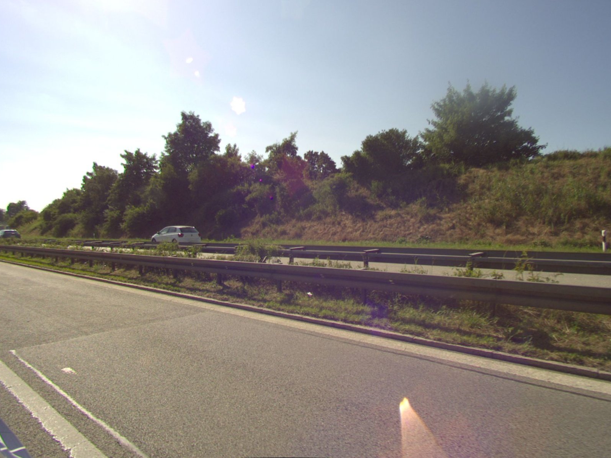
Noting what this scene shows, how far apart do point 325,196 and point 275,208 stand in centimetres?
518

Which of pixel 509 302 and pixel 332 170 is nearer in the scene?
pixel 509 302

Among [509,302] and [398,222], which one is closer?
[509,302]

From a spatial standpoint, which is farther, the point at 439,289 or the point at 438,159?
the point at 438,159

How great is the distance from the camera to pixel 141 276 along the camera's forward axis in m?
11.4

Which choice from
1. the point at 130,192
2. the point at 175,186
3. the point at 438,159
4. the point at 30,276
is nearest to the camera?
the point at 30,276

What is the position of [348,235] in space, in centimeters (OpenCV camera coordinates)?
(315, 48, 2823)

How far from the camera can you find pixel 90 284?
11.2 metres

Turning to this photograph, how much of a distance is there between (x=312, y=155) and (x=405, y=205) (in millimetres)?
15905

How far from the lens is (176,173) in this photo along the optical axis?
4732cm

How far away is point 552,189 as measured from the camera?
23.0m

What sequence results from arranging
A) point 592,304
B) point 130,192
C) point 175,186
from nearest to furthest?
point 592,304 → point 175,186 → point 130,192

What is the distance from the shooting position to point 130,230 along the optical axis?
4839 centimetres

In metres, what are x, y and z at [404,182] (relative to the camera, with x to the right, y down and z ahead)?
(7.85, -3.62, 30.65)

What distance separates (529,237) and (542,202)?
2737mm

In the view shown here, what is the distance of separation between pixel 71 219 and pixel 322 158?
55691 millimetres

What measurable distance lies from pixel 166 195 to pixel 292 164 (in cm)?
1672

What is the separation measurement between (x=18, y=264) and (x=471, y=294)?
20544 millimetres

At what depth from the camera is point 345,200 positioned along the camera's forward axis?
105 feet

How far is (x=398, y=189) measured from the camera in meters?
30.3

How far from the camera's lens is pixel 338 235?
2898 cm

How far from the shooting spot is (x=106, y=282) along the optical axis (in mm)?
11250

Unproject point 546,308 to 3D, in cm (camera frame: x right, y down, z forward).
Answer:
(281, 90, 459)
